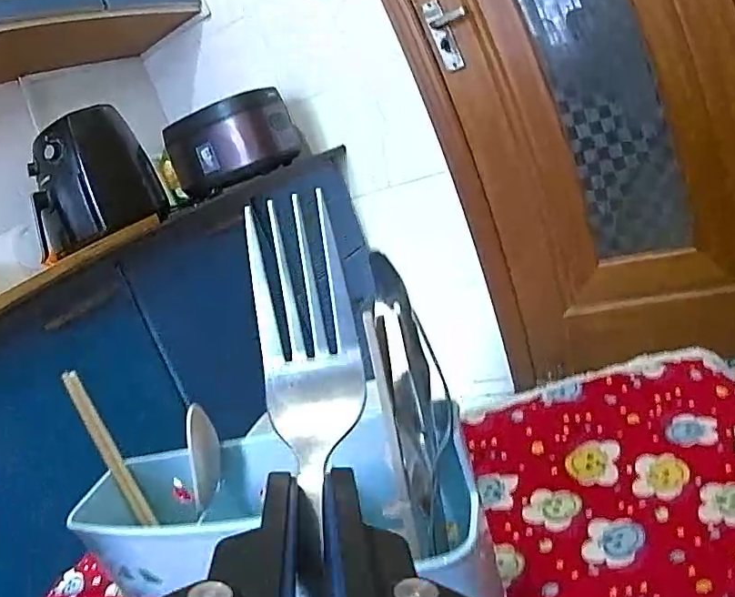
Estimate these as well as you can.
Based on this photo, what's the distance between the blue holder at pixel (156, 533) and the spot at (657, 40) in millimetres? Number only.
Answer: 1302
Does the blue holder at pixel (156, 533) fall at a range of less than 96 mm from the camera? Reply YES or NO.
Answer: NO
Seen from the camera, which is farther off, the metal fork at pixel (314, 405) or the spot at (138, 573)?
Answer: spot at (138, 573)
Is the spot at (670, 197) at less than 900 mm from the camera? Reply YES or NO.
Answer: NO
Is the spot at (328, 395) nearer the camera than the spot at (429, 329) is? Reply YES or NO.
Answer: YES
How far off is the spot at (279, 23) from whoever took this picture in millimetres? Number only.
Answer: 1367
